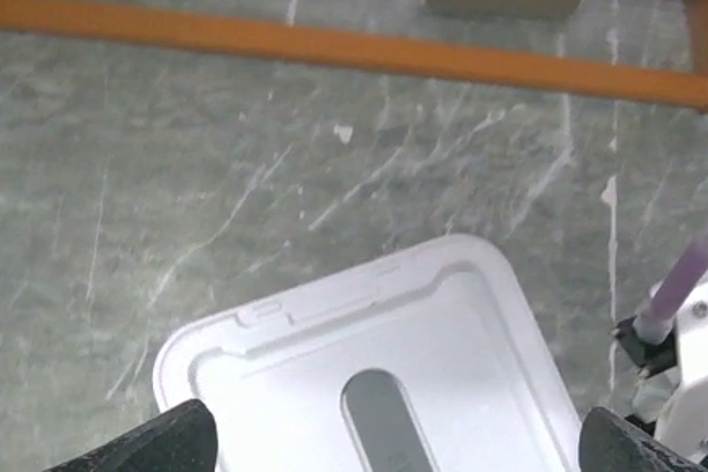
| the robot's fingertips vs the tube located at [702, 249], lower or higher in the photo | lower |
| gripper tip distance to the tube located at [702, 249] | 16 centimetres |
